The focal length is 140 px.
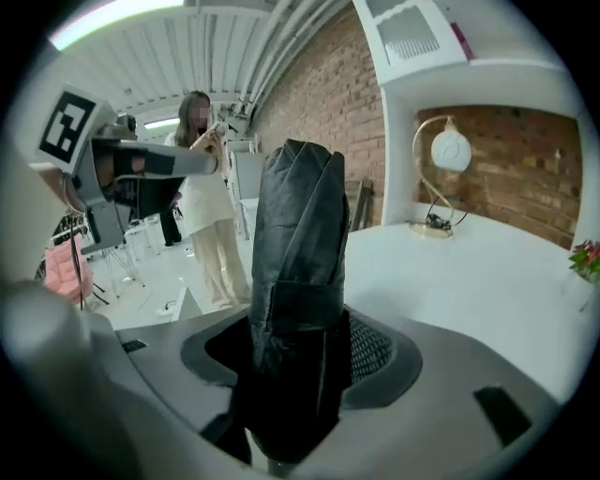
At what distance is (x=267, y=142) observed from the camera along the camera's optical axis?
2.072 metres

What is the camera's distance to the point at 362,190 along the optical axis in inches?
28.68

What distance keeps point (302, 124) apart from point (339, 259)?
1.569 meters

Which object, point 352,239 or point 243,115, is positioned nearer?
point 352,239

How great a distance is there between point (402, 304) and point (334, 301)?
12.5 cm

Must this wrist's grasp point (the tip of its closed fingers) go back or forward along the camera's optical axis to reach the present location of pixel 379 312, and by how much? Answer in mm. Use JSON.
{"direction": "forward", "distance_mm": 29}

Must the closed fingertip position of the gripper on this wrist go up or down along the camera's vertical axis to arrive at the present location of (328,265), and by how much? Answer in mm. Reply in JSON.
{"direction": "up", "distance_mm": 37}

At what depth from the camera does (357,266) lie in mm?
228

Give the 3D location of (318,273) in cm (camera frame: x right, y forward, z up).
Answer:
(1.1, 8.1, -2.0)

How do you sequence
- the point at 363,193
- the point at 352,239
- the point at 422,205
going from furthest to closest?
the point at 363,193 → the point at 422,205 → the point at 352,239

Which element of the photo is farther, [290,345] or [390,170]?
[390,170]

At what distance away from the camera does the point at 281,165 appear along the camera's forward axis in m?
0.087

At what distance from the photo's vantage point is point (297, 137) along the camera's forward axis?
129.9cm

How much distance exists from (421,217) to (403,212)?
8.9 centimetres

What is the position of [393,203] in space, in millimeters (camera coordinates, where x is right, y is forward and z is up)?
(333, 445, 123)

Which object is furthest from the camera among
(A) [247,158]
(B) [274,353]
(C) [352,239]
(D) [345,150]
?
(A) [247,158]

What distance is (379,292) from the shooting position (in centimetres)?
16.3

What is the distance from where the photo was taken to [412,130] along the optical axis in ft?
1.350

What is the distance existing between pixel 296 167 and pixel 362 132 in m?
0.938

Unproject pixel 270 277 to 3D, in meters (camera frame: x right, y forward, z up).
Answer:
(-0.017, 0.080, -0.023)

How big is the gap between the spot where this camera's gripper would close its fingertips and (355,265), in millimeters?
163

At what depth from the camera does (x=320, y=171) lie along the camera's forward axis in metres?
0.086

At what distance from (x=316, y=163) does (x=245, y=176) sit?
7.927 ft

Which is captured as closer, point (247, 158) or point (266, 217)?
point (266, 217)

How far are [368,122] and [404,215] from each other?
1.948 ft

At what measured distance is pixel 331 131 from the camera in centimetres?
90.6

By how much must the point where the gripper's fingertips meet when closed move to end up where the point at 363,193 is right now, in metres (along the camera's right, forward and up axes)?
(0.365, 0.635, 0.307)
